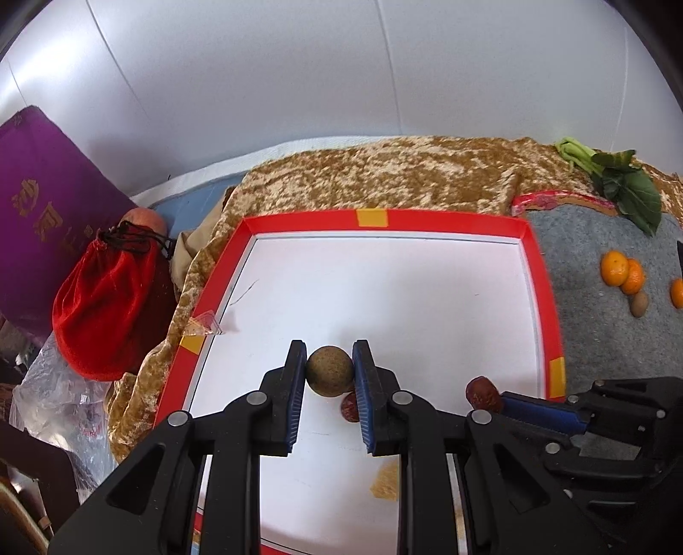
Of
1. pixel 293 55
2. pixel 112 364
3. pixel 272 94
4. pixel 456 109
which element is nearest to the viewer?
pixel 112 364

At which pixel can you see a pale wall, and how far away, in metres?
(341, 63), 0.240 metres

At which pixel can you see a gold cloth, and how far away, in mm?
(384, 175), 265 mm

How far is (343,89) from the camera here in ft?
0.89

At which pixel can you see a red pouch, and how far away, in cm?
(106,307), 16.9 cm

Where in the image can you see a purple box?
(42,205)

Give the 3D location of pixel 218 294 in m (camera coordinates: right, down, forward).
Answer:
(-0.095, 0.013, 0.214)

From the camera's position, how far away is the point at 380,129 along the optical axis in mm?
315

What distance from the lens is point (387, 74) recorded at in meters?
0.24

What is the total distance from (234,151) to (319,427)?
15.78 inches

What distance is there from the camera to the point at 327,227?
0.764 feet

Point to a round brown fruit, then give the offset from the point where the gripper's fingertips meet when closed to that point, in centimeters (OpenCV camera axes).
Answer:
(330, 370), offset (0.1, 0.3, -2.4)

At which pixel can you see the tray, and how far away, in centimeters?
(427, 220), 20.0 centimeters

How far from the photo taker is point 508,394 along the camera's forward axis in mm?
109

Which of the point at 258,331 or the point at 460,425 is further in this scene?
the point at 258,331

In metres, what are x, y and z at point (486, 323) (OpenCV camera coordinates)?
(0.112, 0.031, 0.161)

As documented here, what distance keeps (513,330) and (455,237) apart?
9.1 centimetres

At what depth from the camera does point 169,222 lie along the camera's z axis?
1.115 ft

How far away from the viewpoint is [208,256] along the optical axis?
0.23m

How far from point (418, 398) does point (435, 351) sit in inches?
3.70

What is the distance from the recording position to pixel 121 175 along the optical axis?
1.354 ft

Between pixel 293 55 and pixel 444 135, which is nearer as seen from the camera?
pixel 293 55

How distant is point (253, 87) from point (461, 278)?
34.0 cm
